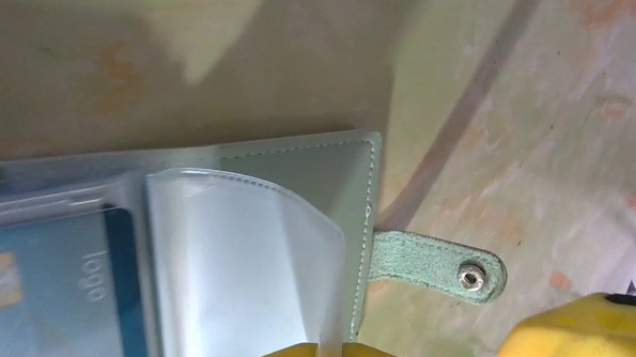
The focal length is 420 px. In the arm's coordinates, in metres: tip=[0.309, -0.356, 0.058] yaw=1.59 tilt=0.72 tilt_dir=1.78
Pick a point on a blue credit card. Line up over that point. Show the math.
Blue credit card: pixel (56, 312)
Going straight down, the gripper lands at: (249, 274)
Offset right in the image ~ -0.048 m
Offset up in the image ~ 0.011 m, ignoring height (the point only appears below the landing spot because of the viewpoint)
Image right, in the arm's axes = (cos(yaw), sin(yaw)) = (cos(1.59), sin(1.59)) = (-0.019, 1.000)
Image up, in the arm's axes = (-sin(yaw), cos(yaw)) = (-1.000, -0.019)
Move = offset right * image right + offset up * image up = -0.048 * (-0.019, 1.000) + 0.011 * (-1.000, -0.019) = (-0.010, -0.048) m
New position = tip + move = (0.309, -0.356) + (-0.010, -0.048) = (0.299, -0.404) m
Distance to move = sqrt((-0.010)**2 + (-0.048)**2) = 0.049 m
Already lined up (within 0.02 m)? 0.049 >= 0.02, so no
